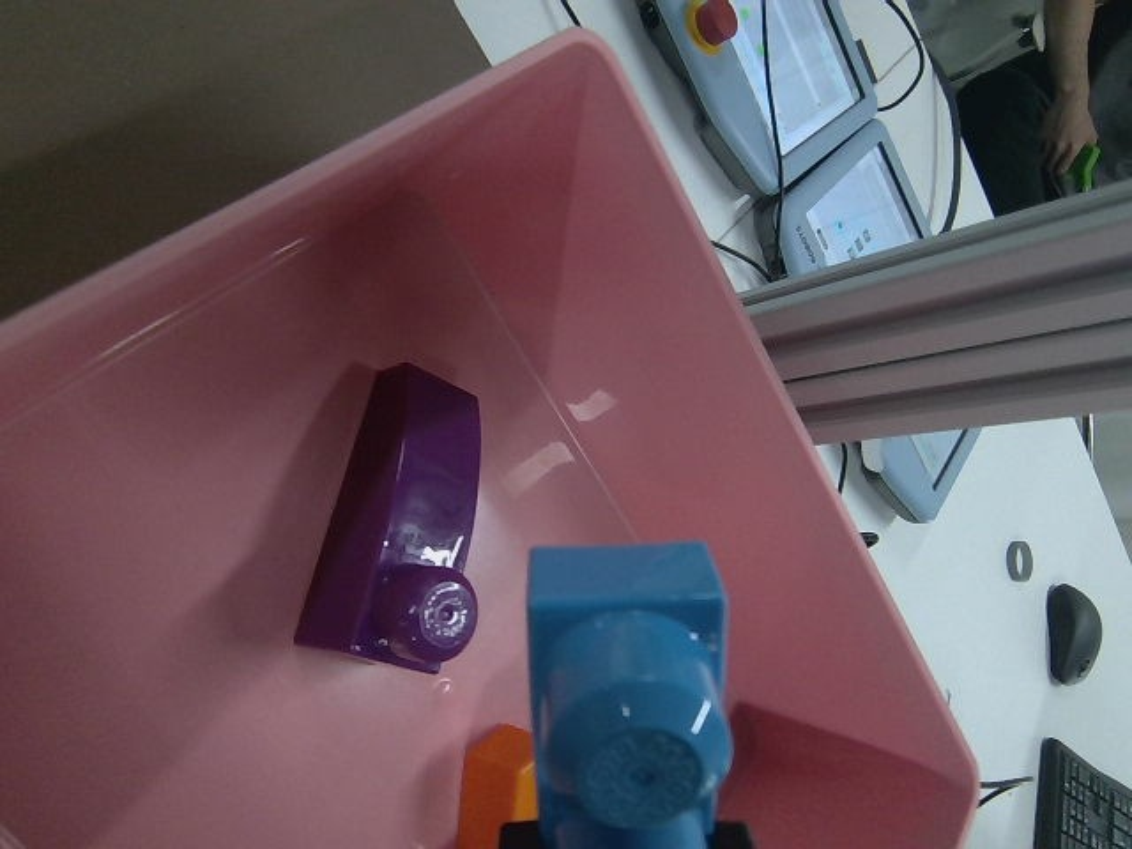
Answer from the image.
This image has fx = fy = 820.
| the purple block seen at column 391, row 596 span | 9 centimeters |
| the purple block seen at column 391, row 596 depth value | 23 centimeters |
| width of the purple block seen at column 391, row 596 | 5 centimeters |
